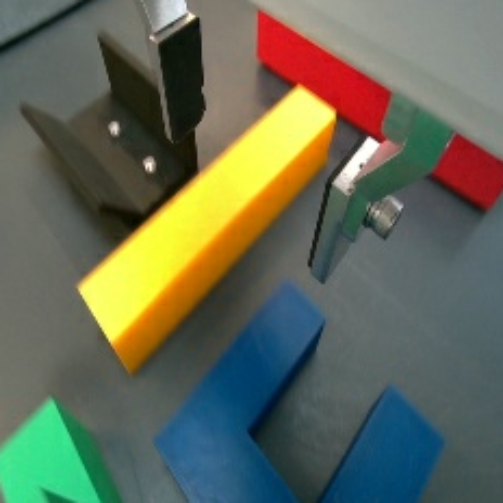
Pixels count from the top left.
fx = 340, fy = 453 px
Query: Let me know the length of the block at (150, 282). Report lengths in centimeters.
Result: close to 19.7 cm
